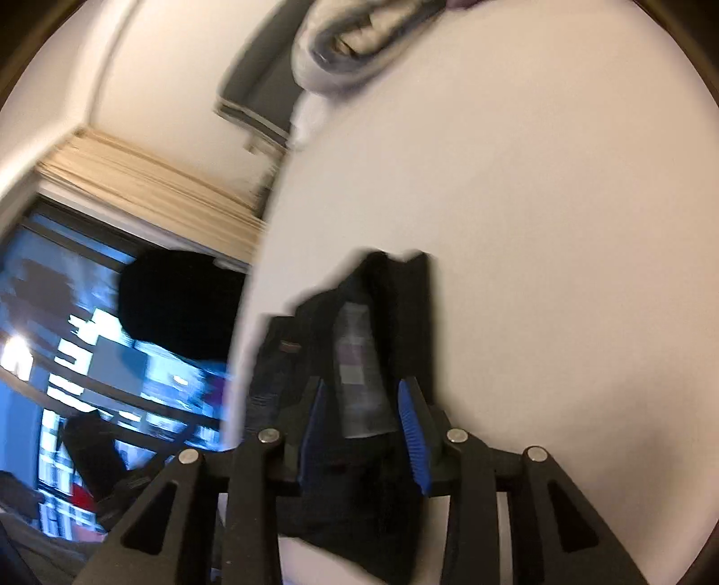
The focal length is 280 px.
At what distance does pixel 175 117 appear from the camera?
1.445 meters

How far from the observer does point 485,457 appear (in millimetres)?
64

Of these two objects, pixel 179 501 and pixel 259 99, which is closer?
pixel 179 501

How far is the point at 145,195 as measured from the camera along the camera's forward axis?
1.453 metres

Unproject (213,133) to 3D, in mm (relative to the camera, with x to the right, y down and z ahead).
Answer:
(-1216, -1491, 1699)

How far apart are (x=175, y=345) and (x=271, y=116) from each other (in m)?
1.725

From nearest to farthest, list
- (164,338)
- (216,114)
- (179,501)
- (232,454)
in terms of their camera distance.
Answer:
1. (179,501)
2. (232,454)
3. (164,338)
4. (216,114)

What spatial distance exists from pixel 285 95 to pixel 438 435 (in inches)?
86.84

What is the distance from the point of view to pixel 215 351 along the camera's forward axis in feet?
4.188

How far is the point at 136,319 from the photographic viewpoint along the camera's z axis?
3.437ft

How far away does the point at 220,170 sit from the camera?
201.8cm

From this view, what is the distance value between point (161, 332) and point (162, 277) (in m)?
0.281

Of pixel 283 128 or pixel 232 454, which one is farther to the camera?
pixel 283 128

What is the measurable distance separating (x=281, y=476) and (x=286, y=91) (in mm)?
2204

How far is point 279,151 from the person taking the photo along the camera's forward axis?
195.0cm

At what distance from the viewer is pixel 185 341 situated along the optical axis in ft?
3.905

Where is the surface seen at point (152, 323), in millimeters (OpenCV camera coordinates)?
(-1032, 58, 1093)
